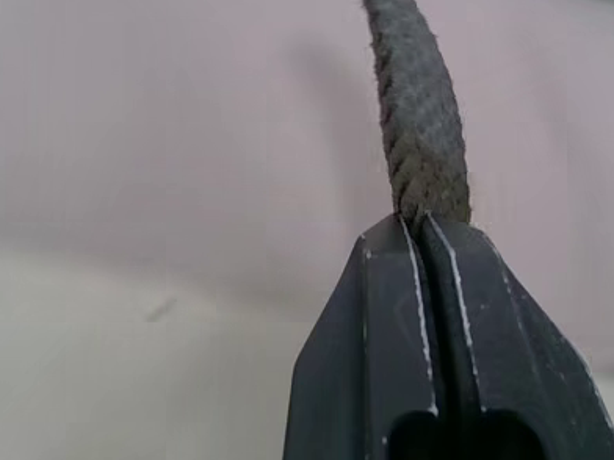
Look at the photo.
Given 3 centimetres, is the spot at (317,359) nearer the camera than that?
no
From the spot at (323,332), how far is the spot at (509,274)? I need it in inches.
1 inch
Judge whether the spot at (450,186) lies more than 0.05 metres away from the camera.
yes
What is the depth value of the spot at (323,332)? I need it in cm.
7 centimetres
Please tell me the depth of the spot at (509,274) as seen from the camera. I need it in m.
0.07 metres
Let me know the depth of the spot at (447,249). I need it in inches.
3 inches
